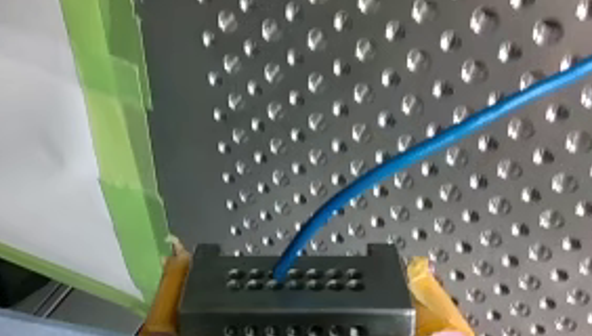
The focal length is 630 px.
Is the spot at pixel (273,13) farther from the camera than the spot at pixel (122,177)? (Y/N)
N
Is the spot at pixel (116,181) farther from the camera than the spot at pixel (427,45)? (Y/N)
Y
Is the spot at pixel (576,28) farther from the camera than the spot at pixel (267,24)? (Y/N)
N
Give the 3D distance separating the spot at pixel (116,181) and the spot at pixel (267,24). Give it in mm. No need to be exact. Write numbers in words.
one hundred sixty-three millimetres
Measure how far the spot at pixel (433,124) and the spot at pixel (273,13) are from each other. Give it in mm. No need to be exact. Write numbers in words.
seventy-six millimetres
